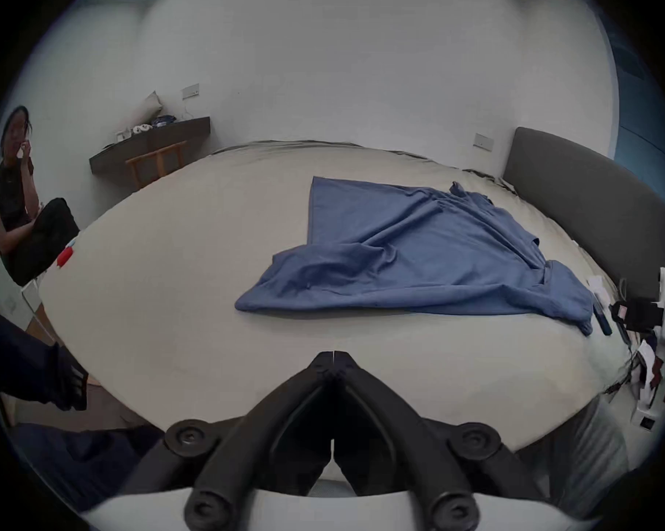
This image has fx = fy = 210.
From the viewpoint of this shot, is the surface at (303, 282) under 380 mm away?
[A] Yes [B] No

A

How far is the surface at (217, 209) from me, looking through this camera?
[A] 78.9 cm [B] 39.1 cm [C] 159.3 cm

B

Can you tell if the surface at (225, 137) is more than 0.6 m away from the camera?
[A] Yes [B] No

A

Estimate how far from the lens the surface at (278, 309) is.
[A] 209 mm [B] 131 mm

A

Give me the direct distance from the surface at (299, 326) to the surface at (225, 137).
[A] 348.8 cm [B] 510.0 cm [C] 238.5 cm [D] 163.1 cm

D

